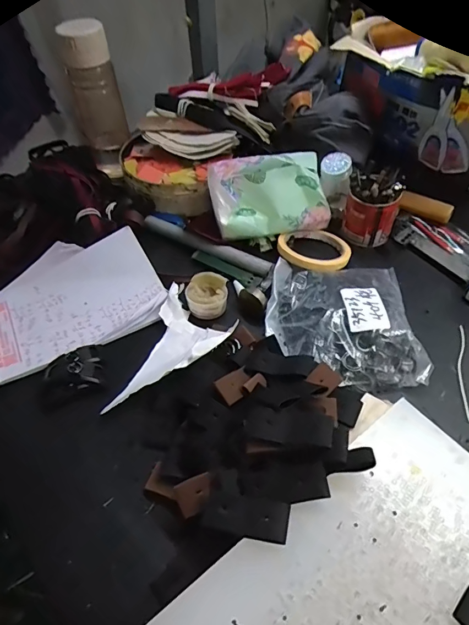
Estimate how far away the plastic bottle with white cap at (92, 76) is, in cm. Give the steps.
Endpoints: (76, 18), (109, 150)
Actual size ≈ 19.3 cm
Size in pixels = √((109 - 76)² + (150 - 18)²) = 136 px
Focal length ≈ 400 px
Distance = focal length × actual size / size in pixels = 400 × 19.3 / 136 = 56.8 cm
